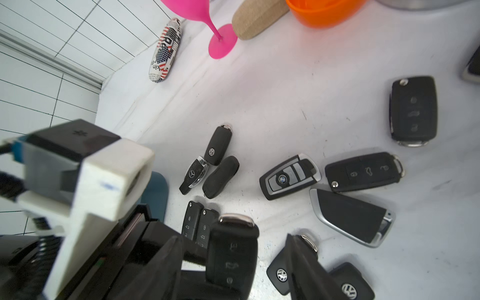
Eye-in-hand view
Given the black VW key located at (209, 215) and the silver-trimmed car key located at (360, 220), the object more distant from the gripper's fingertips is the black VW key.
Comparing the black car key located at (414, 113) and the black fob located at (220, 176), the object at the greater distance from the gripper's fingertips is the black car key.
